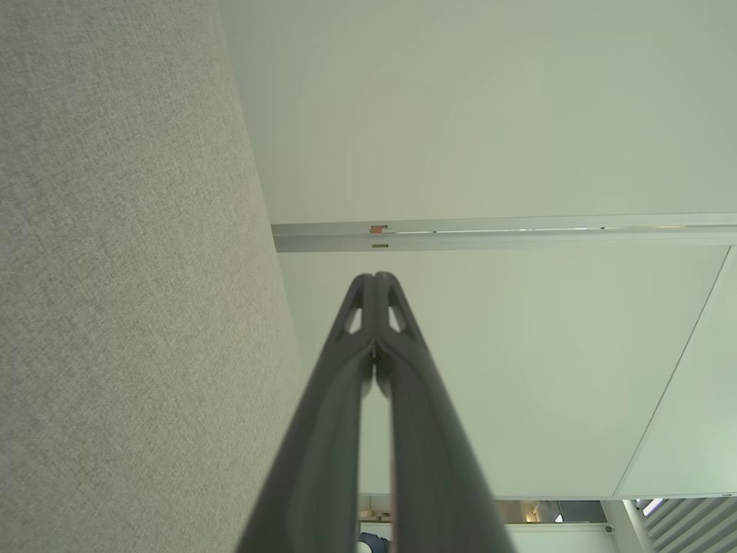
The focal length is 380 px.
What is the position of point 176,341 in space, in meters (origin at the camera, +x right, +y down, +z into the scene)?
(-0.128, 0.044, 0.247)

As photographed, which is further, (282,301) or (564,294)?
(564,294)

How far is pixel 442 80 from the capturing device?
0.599 meters

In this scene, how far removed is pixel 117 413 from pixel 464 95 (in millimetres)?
629

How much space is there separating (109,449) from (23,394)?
62 mm

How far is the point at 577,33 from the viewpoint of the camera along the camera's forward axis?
0.547m

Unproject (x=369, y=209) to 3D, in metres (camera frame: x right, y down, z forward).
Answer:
(0.003, -0.133, 0.739)

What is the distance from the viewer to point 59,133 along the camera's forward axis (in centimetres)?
15.9

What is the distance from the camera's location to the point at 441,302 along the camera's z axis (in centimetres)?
84.2

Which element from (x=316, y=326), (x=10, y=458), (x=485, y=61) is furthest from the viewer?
(x=316, y=326)

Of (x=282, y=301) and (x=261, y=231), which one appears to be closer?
(x=261, y=231)

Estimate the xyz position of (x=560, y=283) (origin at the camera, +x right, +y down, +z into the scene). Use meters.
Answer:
(0.397, 0.013, 0.785)

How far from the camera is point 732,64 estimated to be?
21.50 inches

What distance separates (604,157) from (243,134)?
0.605 metres

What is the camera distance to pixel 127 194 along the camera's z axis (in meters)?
0.201

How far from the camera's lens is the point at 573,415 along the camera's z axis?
39.59 inches

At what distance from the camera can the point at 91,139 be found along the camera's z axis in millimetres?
176

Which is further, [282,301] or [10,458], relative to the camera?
[282,301]

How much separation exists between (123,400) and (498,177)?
657 millimetres

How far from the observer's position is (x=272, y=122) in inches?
25.73

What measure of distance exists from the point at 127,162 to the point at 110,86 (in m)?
0.040

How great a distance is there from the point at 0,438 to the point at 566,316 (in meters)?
0.900

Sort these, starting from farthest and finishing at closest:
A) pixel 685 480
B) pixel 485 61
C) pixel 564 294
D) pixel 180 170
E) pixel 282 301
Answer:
pixel 685 480 > pixel 564 294 > pixel 485 61 > pixel 282 301 > pixel 180 170
